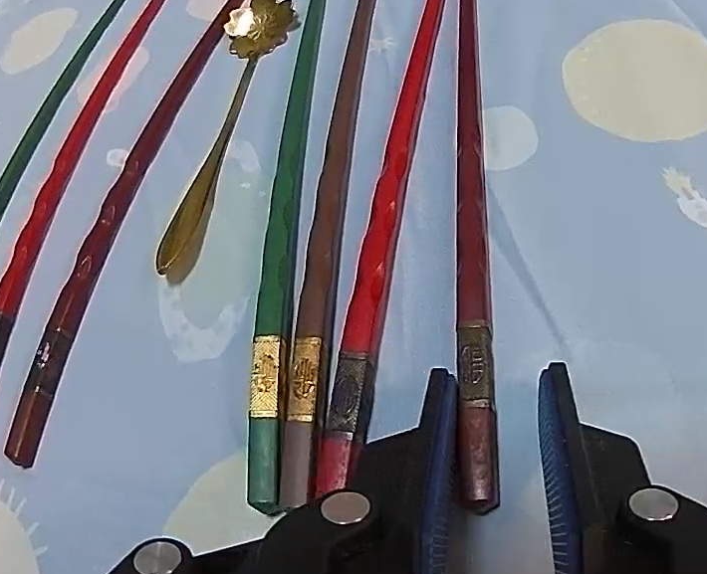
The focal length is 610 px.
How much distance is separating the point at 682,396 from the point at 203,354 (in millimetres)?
111

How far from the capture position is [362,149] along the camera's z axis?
172 millimetres

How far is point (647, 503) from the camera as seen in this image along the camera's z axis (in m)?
0.073

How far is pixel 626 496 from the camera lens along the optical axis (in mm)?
76

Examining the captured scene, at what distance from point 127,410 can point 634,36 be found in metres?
0.185

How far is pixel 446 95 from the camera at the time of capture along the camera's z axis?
0.175 meters

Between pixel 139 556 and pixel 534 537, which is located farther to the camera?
pixel 534 537

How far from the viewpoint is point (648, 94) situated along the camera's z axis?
15.7 centimetres

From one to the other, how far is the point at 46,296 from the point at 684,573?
7.13 inches

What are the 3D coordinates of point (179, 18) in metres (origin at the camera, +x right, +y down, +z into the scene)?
(-0.080, -0.111, 0.241)

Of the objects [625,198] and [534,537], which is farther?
[625,198]

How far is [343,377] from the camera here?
0.135 meters

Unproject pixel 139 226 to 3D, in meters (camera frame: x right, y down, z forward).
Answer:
(-0.066, -0.017, 0.180)

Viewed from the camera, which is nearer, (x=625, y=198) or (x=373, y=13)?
(x=625, y=198)

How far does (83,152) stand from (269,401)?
132mm

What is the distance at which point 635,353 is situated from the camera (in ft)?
0.399

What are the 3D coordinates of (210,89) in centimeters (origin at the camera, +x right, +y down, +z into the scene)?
(-5.3, -6.8, 20.7)

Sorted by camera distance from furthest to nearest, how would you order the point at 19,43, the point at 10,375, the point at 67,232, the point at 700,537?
the point at 19,43, the point at 67,232, the point at 10,375, the point at 700,537

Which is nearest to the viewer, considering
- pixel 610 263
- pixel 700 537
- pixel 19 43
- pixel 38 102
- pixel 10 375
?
pixel 700 537

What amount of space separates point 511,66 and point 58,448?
0.560 ft

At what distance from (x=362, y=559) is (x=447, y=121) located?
0.417 feet

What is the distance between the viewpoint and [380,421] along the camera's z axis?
0.130 metres

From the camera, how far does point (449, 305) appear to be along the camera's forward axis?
0.460 feet
